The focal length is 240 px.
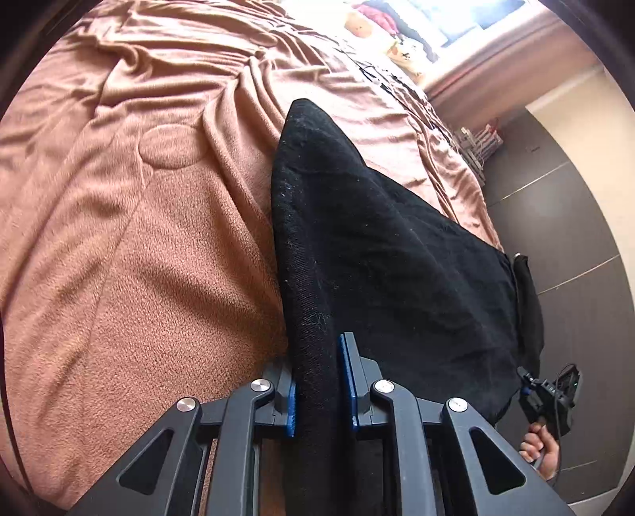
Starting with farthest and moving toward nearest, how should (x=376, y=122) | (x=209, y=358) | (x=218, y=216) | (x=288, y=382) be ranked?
(x=376, y=122), (x=218, y=216), (x=209, y=358), (x=288, y=382)

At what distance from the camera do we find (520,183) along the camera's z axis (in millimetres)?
1140

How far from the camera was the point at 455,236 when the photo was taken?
272mm

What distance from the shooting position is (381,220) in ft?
0.52

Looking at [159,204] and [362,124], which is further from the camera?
[362,124]

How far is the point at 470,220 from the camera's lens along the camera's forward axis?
0.48m

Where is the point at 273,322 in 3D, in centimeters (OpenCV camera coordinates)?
(-2.5, 2.7, 13.2)

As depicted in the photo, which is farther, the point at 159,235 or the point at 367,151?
the point at 367,151

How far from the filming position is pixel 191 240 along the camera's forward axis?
122mm

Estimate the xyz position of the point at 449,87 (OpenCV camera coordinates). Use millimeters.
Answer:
(830, -1195, 1040)

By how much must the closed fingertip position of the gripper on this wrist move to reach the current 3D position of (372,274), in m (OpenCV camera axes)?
(0.034, -0.035, 0.021)

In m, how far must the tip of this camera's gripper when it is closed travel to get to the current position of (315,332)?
0.03

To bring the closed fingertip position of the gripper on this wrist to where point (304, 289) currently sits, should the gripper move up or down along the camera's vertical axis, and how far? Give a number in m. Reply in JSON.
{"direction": "up", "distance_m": 0.028}

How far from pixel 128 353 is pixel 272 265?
0.10 metres

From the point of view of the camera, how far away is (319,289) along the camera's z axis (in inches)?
4.62

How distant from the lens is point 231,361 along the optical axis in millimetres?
110

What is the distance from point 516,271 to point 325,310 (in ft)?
1.90

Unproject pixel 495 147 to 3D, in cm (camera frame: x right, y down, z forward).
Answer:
(128.8, -93.0, 124.8)

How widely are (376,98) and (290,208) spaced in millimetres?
428

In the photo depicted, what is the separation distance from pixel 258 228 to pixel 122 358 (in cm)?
10.9

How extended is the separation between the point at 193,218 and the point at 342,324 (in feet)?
0.35

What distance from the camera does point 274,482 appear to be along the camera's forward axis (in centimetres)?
9.0

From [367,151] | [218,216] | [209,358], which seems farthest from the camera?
[367,151]

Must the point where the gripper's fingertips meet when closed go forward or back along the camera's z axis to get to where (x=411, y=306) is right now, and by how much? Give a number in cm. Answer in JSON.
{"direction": "forward", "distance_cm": 2.4}

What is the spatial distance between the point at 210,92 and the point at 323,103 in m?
0.17

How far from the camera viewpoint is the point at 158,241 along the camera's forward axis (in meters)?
0.11

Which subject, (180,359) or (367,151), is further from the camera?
(367,151)
